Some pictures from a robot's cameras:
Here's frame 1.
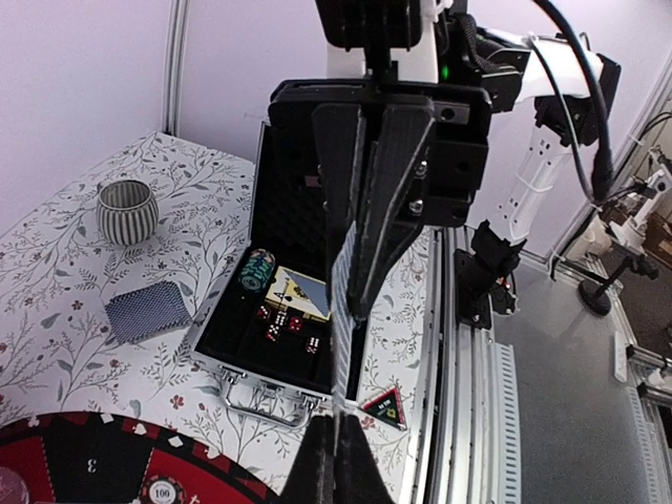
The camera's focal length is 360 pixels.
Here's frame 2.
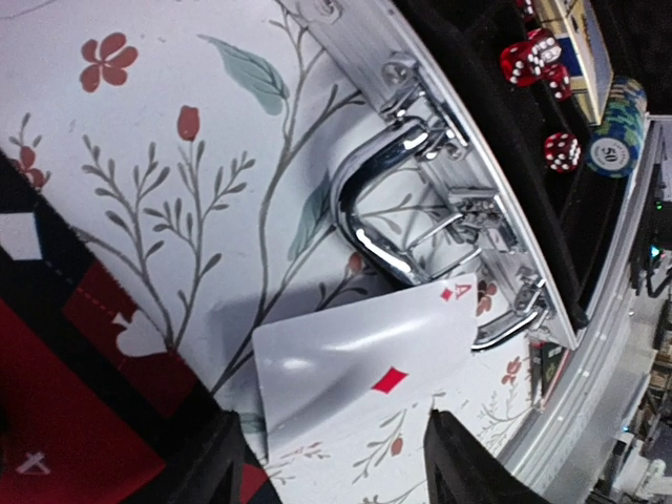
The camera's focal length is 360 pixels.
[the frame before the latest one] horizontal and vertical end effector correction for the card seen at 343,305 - Right by 0.1 in, up by 0.9 in
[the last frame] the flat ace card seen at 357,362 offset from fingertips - Right by 0.3 in, up by 0.4 in, forward by 0.7 in
